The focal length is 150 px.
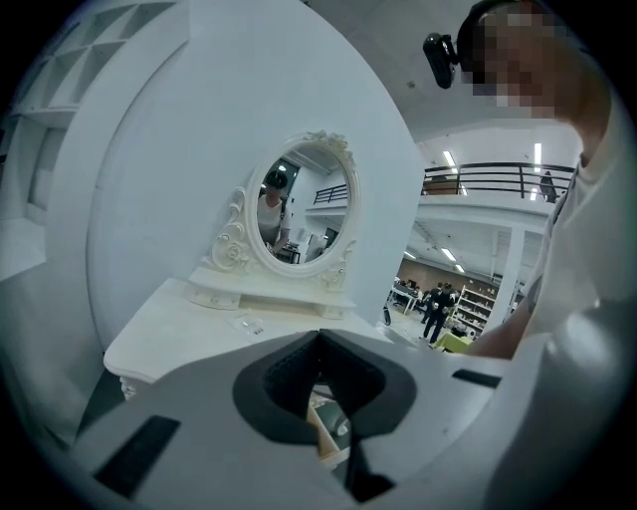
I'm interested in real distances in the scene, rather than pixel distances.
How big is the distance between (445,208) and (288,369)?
355.0 centimetres

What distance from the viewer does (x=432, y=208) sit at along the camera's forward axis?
260.6cm

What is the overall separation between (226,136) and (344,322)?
3.286 ft

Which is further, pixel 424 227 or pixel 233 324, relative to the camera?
pixel 424 227

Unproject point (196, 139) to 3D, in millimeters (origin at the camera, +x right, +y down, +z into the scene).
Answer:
(-482, -464, 411)

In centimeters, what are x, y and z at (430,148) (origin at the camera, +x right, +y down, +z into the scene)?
(343.9, -324.9, 333.5)

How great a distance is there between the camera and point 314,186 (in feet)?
2.618

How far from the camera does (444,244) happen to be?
361.5 centimetres

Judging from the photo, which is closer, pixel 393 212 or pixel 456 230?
pixel 393 212

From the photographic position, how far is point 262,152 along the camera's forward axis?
21.22 inches

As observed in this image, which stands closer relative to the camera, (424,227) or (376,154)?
(376,154)

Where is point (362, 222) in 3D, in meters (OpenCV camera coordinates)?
(0.264, -0.192, 0.838)

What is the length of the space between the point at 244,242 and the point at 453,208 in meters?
3.416

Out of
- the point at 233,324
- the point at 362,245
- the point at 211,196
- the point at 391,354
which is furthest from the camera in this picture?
the point at 362,245

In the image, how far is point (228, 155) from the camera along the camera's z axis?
0.487 metres

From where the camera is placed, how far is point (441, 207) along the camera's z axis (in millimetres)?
2427

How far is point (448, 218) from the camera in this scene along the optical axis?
90.44 inches

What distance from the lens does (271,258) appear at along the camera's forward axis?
619 millimetres

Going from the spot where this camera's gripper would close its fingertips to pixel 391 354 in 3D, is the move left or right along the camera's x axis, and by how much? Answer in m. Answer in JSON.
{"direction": "right", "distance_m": 0.032}

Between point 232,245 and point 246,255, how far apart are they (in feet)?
0.225

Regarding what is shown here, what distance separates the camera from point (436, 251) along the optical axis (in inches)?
154.37

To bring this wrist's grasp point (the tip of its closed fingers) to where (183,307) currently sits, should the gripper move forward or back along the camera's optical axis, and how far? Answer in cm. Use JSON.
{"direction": "forward", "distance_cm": 25.9}

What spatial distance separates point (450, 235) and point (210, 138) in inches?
198.07

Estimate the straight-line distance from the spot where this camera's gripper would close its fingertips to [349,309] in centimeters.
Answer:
70.0

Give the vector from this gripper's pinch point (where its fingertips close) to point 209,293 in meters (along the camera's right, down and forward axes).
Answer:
(-0.359, 0.070, 0.311)

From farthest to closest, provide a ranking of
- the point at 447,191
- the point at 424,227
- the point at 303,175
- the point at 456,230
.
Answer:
the point at 424,227 → the point at 456,230 → the point at 447,191 → the point at 303,175

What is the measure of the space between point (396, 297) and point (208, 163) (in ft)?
19.252
